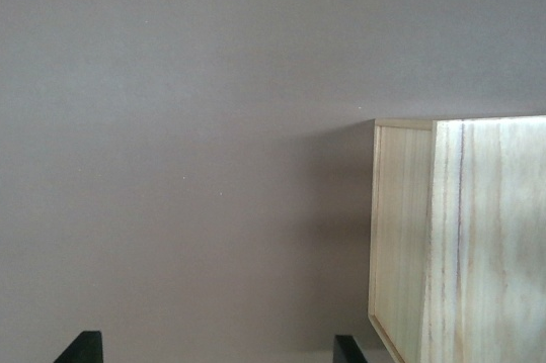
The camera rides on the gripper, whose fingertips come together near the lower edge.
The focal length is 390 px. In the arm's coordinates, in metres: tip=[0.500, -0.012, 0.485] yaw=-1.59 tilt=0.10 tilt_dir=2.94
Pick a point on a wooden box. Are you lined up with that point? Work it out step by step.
Wooden box: at (466, 293)
Where the gripper would land: (242, 191)
Offset right in the image ≈ 0.265 m
Offset up in the image ≈ -0.097 m
Image right, in the arm's axes = (cos(yaw), sin(yaw)) = (cos(-1.59), sin(-1.59)) = (-0.019, -1.000)
Image up, in the arm's axes = (-sin(yaw), cos(yaw)) = (1.000, -0.019)
Move = offset right × image right + offset up × image up = 0.265 × (-0.019, -1.000) + (-0.097) × (1.000, -0.019) = (-0.102, -0.263) m
New position = tip + move = (0.500, -0.012) + (-0.102, -0.263) = (0.398, -0.275) m
Length of the move = √((-0.102)² + (-0.263)²) = 0.282 m
Lined up (within 0.02 m)? 0.282 ≥ 0.02, so no
